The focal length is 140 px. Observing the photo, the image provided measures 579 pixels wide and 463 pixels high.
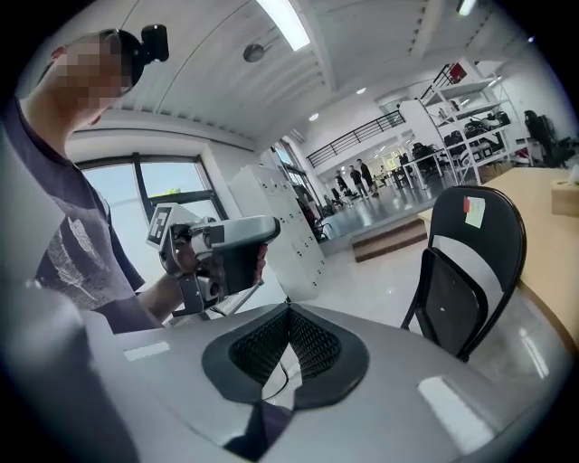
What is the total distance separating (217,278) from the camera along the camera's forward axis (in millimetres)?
185

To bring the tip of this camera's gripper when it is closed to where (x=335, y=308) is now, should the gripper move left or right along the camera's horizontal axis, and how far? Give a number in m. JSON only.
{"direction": "right", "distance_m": 0.500}

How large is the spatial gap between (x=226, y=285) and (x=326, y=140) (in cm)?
814.5

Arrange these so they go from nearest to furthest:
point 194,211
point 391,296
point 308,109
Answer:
point 391,296 → point 194,211 → point 308,109

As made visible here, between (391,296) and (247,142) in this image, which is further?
(247,142)

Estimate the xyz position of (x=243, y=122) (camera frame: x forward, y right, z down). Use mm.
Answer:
(1886, -778, -1971)

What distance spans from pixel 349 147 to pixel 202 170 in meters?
6.962

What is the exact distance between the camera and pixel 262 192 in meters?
1.492

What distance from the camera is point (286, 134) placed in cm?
234.2

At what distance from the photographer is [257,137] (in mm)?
2466

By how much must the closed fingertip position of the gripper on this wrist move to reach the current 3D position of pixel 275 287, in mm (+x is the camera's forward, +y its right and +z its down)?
(1660, -176, 614)

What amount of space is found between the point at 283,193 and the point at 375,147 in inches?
267.38

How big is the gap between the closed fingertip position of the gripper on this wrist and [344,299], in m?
1.570

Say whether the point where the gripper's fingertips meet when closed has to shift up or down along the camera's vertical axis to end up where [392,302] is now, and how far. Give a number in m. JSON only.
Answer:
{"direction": "down", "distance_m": 0.536}

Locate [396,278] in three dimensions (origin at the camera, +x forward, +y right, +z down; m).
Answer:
(1.208, 1.142, 0.444)

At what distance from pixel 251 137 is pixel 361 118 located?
6537 millimetres

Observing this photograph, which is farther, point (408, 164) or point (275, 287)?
point (408, 164)

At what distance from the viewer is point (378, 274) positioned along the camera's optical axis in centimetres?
145.0

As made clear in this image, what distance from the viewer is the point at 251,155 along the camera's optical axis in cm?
248.6

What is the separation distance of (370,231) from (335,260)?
0.813 metres

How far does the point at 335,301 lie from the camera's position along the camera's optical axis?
1.449 metres

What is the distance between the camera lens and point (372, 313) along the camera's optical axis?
40.50 inches

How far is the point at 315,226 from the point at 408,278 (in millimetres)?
2118

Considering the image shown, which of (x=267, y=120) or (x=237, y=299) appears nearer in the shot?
(x=237, y=299)

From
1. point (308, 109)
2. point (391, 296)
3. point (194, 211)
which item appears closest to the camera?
point (391, 296)

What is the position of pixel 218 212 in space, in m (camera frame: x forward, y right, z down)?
(1.760, -0.978, -0.349)

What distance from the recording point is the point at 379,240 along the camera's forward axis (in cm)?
197.0
